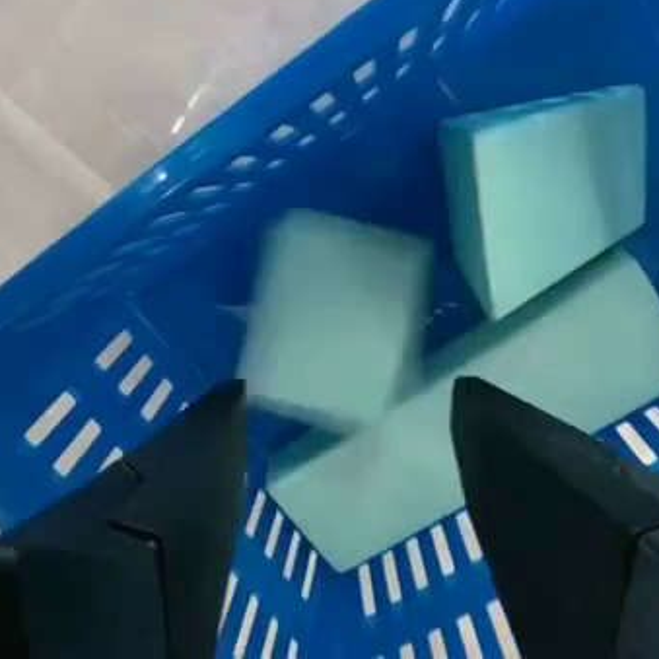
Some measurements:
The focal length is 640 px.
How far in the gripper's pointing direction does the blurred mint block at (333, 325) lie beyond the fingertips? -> Around 2.3 centimeters.
